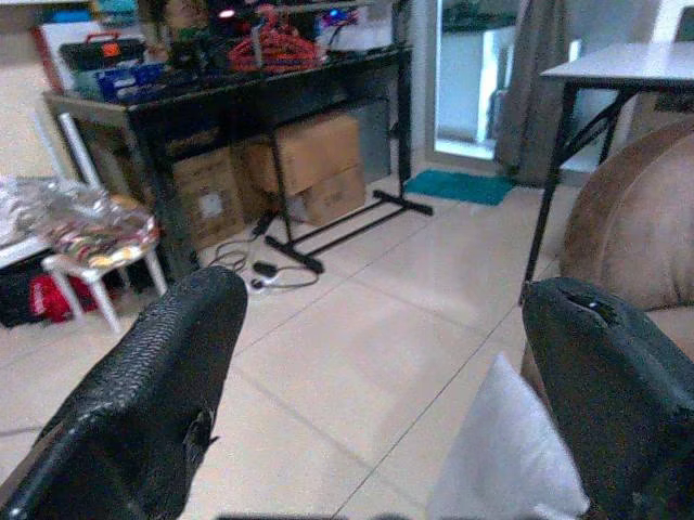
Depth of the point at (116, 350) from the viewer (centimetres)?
7.3 centimetres

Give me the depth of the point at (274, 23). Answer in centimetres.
138.7 centimetres

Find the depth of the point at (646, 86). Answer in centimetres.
94.7 centimetres

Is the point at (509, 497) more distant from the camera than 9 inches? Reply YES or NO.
YES

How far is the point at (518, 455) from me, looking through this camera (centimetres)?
59.9 centimetres

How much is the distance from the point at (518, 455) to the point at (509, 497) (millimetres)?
55 millimetres

